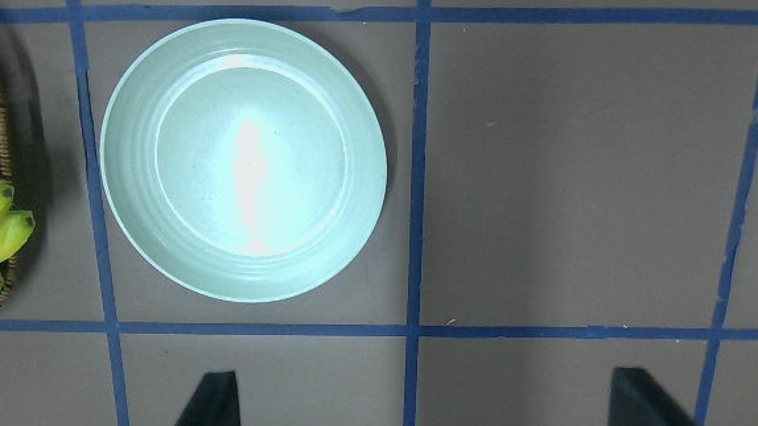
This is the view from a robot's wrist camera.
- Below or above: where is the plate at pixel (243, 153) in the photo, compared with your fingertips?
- above
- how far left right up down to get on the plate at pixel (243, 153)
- left by 11.5 cm, up by 3.4 cm
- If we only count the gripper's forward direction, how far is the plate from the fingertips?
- 29.5 cm
